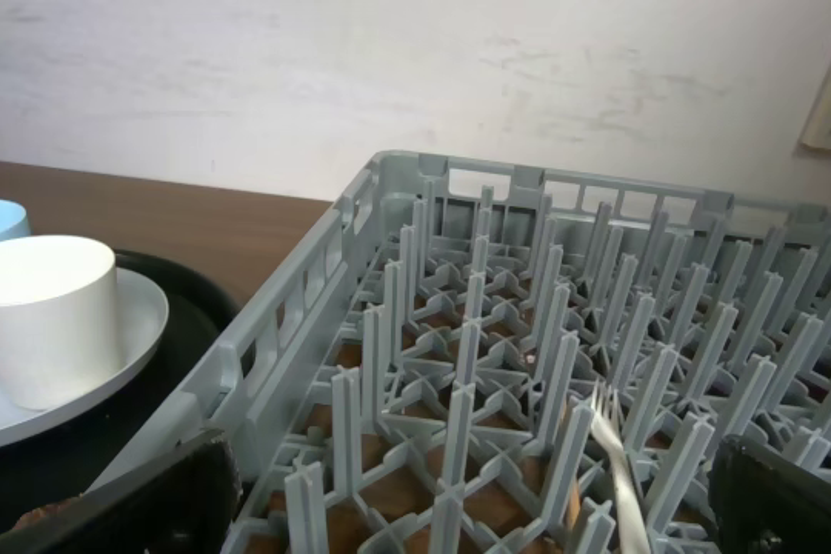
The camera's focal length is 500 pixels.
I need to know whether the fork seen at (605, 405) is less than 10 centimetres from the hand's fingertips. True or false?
false
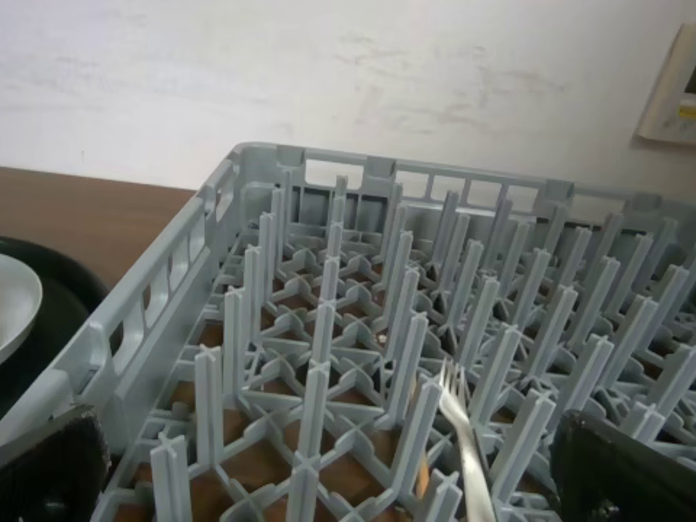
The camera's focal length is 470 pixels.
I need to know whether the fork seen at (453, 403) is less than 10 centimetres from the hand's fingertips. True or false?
false
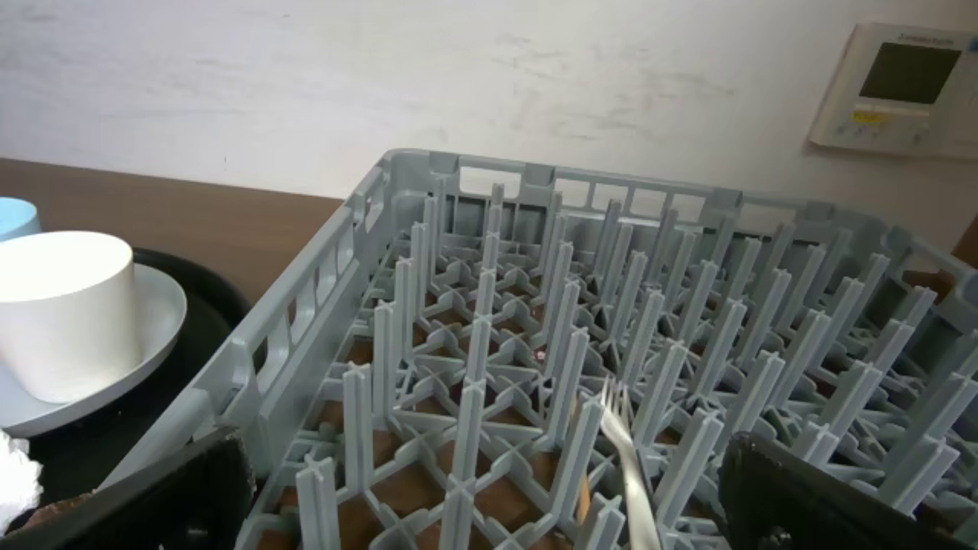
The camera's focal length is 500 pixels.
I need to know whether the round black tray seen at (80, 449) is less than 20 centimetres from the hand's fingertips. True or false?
false
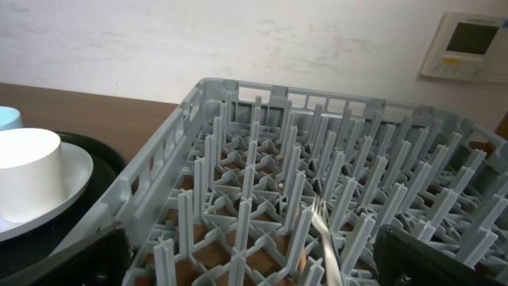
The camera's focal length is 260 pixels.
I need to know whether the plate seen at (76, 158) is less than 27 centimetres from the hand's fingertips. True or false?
false
